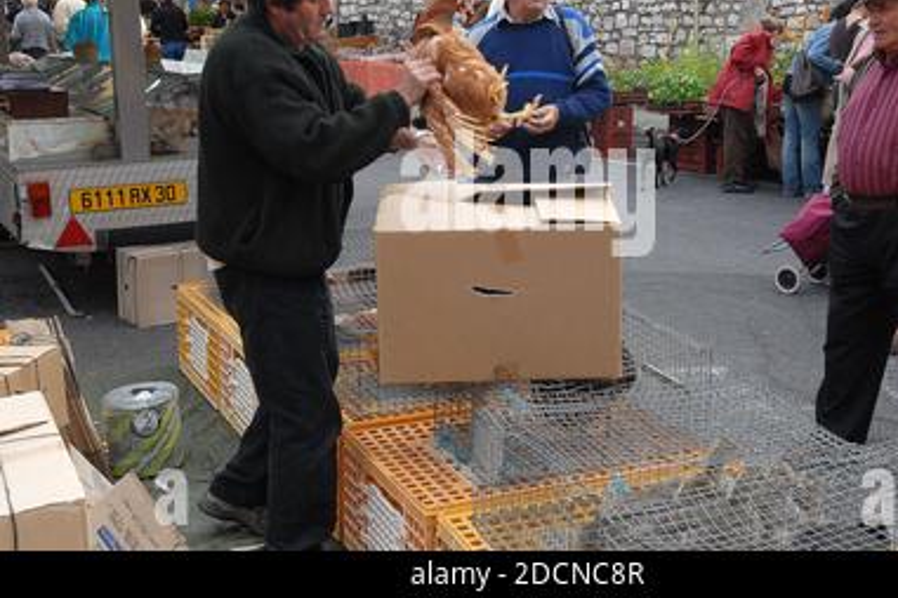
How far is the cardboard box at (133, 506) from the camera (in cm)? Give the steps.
Endpoints: (70, 447), (185, 549)
Real size ≈ 42.6 cm
Size in pixels = sqrt((185 - 70)^2 + (549 - 447)^2) = 154 px
Focal length ≈ 1110 px
Depth = focal length * real size / size in pixels = 1110 * 42.6 / 154 = 307.1 cm
